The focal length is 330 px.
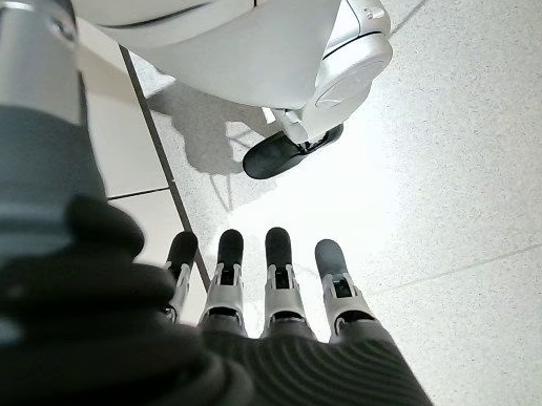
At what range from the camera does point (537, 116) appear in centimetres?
57.9

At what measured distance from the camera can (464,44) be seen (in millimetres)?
568

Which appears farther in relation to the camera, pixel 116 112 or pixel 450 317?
pixel 450 317

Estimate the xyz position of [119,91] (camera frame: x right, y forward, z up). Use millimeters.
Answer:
(-230, 469, 169)

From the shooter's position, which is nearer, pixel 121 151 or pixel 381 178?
pixel 121 151

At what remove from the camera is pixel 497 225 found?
1.955ft

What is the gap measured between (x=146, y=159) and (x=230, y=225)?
19.2 centimetres

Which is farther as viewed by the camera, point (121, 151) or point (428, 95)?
point (428, 95)

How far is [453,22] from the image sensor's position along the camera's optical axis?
56.5 cm

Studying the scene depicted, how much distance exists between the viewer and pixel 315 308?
1.988 ft

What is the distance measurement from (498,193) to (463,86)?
187 millimetres

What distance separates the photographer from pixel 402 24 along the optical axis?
56.6 centimetres

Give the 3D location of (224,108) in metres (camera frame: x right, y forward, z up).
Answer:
(-0.085, 0.579, 0.173)

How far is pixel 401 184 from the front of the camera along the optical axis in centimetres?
59.1

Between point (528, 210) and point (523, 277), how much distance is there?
111mm

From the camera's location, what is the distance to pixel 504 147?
0.584 metres

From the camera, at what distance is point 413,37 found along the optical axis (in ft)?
1.863

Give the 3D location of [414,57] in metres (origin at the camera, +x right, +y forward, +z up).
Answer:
(0.242, 0.571, 0.250)

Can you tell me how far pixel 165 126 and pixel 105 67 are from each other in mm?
148

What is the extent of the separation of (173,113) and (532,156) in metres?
0.609

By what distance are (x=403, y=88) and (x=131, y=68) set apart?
18.84 inches
